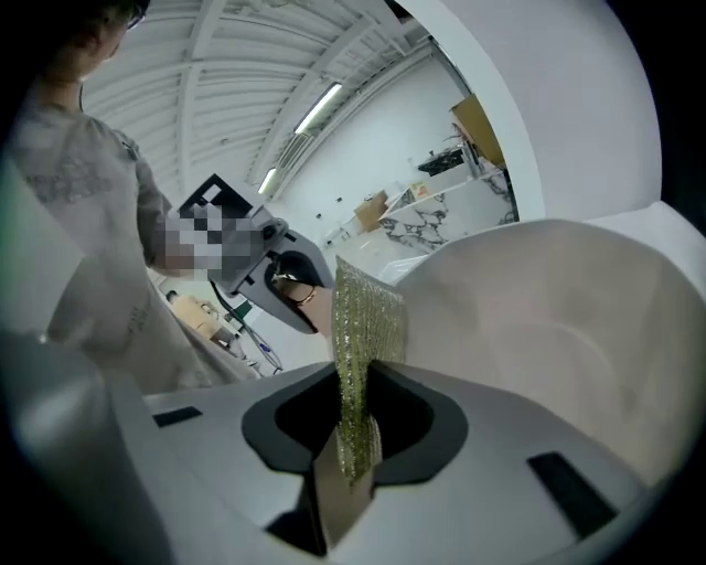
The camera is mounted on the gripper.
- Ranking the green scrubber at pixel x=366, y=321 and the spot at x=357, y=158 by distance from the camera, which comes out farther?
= spot at x=357, y=158
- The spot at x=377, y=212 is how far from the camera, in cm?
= 352.2
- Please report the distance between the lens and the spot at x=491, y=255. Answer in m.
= 0.139
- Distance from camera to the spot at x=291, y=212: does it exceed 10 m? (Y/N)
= N.
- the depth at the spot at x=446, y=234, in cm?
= 54.4
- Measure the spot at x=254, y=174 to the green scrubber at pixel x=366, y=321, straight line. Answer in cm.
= 468.6
